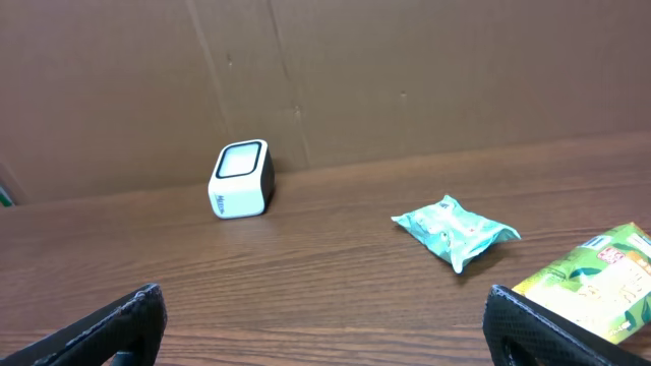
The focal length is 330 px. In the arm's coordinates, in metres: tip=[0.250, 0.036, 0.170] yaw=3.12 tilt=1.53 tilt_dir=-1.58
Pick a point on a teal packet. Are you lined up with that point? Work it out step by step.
Teal packet: pixel (458, 233)
Spot straight below the gripper: below the image
Offset right in the image ~ 0.112 m
Offset up in the image ~ 0.219 m
Image right, in the arm's axes = (cos(yaw), sin(yaw)) = (cos(3.12), sin(3.12)) = (-1.000, 0.022)
Image up, in the arm's axes = (-sin(yaw), cos(yaw)) = (-0.022, -1.000)
Move = offset right * image right + offset up * image up = 0.112 * (-1.000, 0.022) + 0.219 * (-0.022, -1.000) = (-0.117, -0.217) m
Goal = tip + move = (0.250, 0.036) + (-0.117, -0.217) = (0.133, -0.181) m
Length of the move = sqrt((-0.117)**2 + (-0.217)**2) = 0.247 m
Lined up (within 0.02 m)? 0.247 >= 0.02, so no
